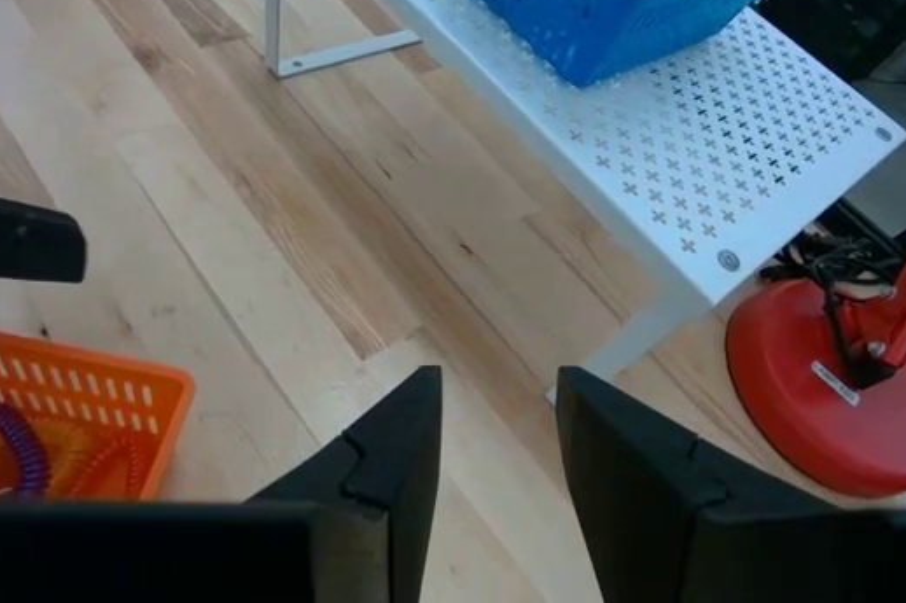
Which horizontal direction in the frame should the gripper slide to get away from the white stand located at <334, 55>? Format: JSON -> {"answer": "right"}
Which horizontal direction does the orange basket located at <114, 395> take toward the blue basket located at <604, 23> in this image, right or left? Format: JSON -> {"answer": "right"}
For reaching the orange basket located at <114, 395>, does the blue basket located at <604, 23> go up or down in the picture? Format: JSON -> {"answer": "down"}
The orange basket located at <114, 395> is the target. Does the white stand located at <334, 55> need to go farther from the camera or closer to it to reach it? Answer with one word. Format: JSON -> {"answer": "closer"}
